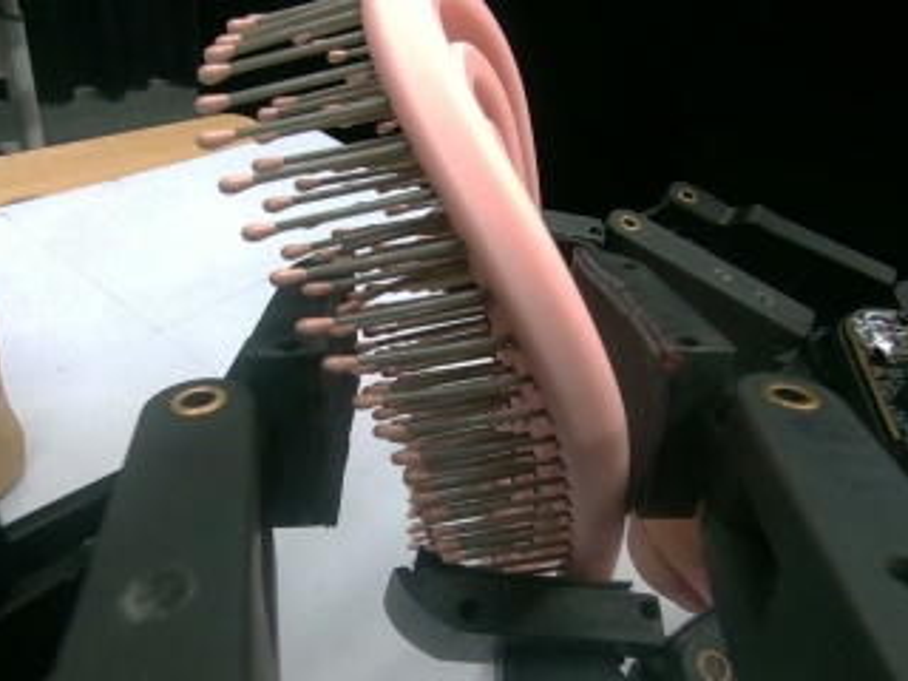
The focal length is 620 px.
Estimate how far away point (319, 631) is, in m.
0.232
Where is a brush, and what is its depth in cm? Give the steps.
Location: (492, 390)
Edge pixels: (307, 334), (556, 255)
Span in pixels = √((556 - 307)² + (334 - 255)²) = 261 px
True span ≈ 3.5 cm
Depth = focal length × true span / span in pixels = 620 × 3.5 / 261 = 8.3 cm
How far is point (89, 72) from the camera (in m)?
2.013
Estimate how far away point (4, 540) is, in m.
0.061
